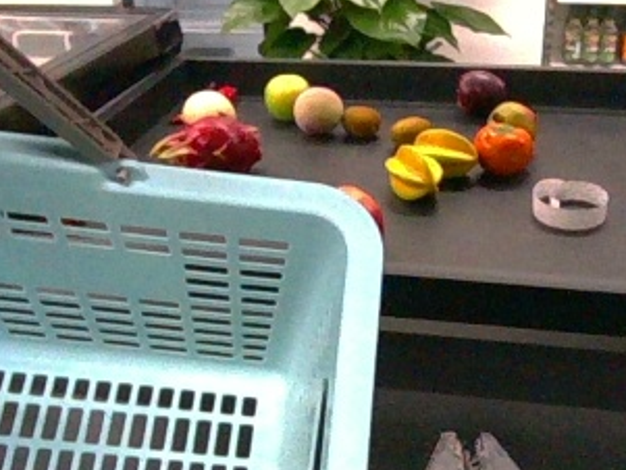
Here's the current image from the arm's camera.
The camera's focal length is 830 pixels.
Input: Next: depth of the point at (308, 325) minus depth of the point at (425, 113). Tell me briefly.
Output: Roughly -952 mm.
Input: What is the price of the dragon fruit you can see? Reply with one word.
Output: Unknown
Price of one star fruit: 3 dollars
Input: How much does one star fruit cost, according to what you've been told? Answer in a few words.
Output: 3 dollars
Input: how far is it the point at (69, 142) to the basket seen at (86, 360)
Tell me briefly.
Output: The distance is about 226 mm.
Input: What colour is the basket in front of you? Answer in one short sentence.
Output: The basket is light blue.
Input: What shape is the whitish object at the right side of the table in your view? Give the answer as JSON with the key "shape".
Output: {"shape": "ring"}
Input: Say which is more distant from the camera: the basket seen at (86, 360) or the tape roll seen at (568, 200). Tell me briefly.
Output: The more distant is the tape roll.
